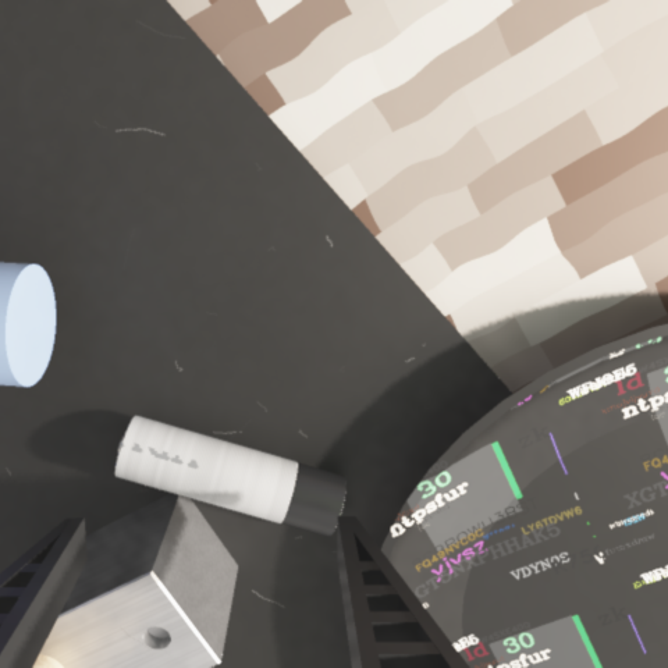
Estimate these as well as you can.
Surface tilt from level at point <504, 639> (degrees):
0
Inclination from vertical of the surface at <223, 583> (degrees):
0
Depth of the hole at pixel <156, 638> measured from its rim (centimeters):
0.4
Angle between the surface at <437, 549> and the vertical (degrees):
69
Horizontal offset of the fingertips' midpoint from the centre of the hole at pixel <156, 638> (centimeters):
3.4
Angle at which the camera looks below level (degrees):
71
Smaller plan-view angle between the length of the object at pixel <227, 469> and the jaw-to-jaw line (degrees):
17
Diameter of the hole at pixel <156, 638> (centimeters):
0.8
